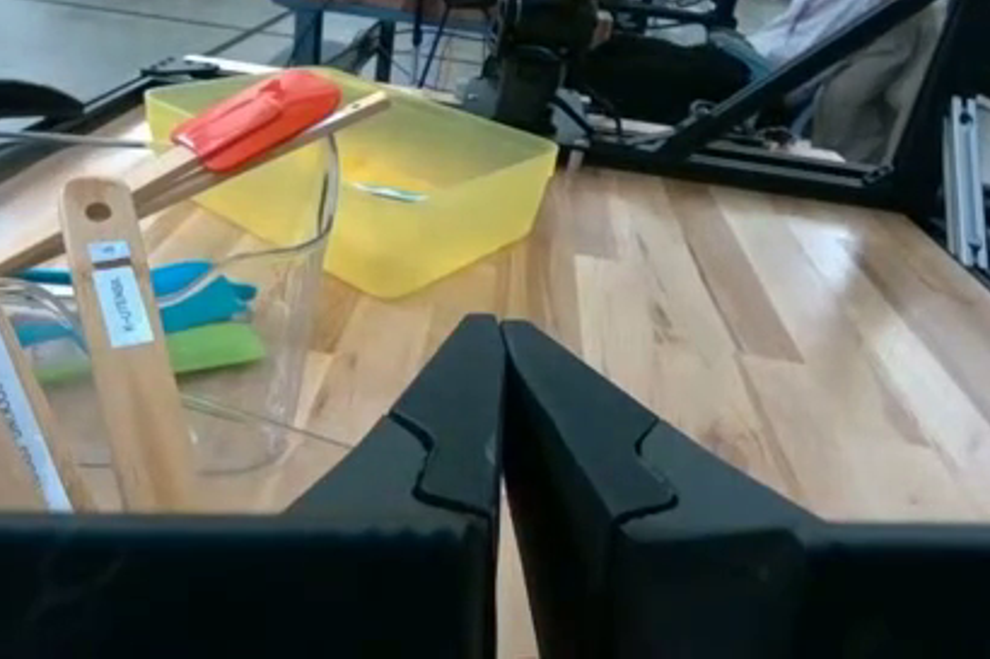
(1) Say the depth of the red blade located at 283,105.
Solution: 16.7 in
(2) Say the depth of the labelled wooden spatula located at 107,252.
Solution: 10.0 in
(3) Measure how far the red blade located at 283,105 and the labelled wooden spatula located at 107,252 are from each other.
Solution: 7.4 in
(4) Guess the length of the red blade located at 283,105.
Solution: 3.3 in
